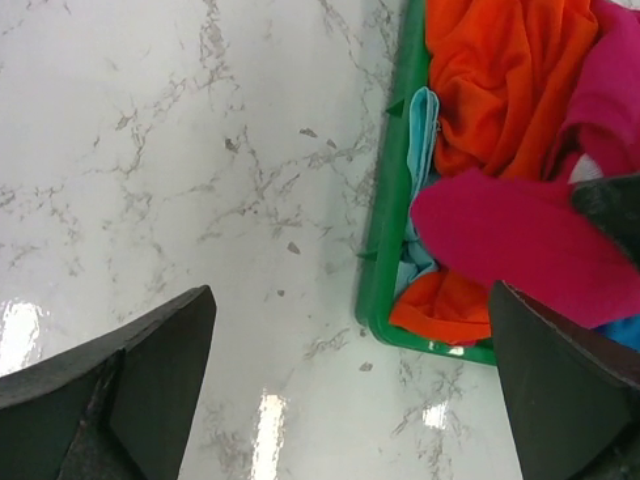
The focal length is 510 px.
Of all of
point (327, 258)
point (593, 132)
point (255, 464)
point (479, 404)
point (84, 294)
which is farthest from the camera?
point (479, 404)

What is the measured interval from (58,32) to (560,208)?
0.327 meters

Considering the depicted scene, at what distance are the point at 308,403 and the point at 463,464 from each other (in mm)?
145

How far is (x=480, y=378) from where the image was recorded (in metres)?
0.423

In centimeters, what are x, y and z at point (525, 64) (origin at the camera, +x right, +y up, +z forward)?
(13.1, 11.2, 31.6)

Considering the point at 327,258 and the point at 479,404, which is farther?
the point at 479,404

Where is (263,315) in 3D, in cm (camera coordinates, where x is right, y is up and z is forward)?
(-3.9, -5.3, 36.1)

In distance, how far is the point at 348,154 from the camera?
407 millimetres

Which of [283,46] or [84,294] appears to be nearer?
[84,294]

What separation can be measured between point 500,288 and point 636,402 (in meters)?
0.066

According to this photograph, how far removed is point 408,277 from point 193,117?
187mm

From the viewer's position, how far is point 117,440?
0.090m

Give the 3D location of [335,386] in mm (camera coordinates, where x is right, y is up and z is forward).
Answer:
(12, -106, 373)

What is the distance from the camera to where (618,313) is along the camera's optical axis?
0.895ft

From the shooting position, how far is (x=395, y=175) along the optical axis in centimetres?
34.7

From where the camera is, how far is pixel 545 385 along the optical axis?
101 millimetres

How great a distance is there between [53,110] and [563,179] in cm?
31.0

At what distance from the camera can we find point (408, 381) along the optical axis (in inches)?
15.61

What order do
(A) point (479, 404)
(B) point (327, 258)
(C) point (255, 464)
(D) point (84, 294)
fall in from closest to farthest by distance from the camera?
(D) point (84, 294) < (C) point (255, 464) < (B) point (327, 258) < (A) point (479, 404)

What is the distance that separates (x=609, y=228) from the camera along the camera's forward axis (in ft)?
0.756

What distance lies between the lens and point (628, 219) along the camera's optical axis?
21.9 centimetres

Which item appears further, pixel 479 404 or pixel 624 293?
pixel 479 404

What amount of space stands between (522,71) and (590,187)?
11.5 cm
